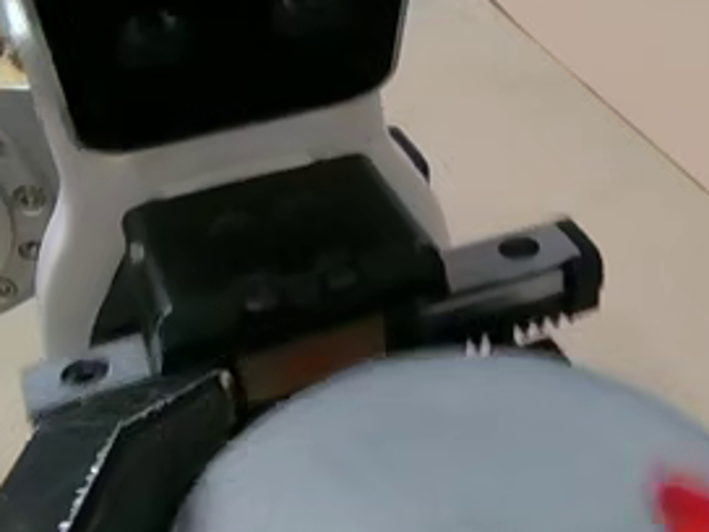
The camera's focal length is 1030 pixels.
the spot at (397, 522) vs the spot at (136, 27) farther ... spot at (136, 27)
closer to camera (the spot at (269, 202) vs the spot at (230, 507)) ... spot at (230, 507)
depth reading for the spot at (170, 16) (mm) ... 114
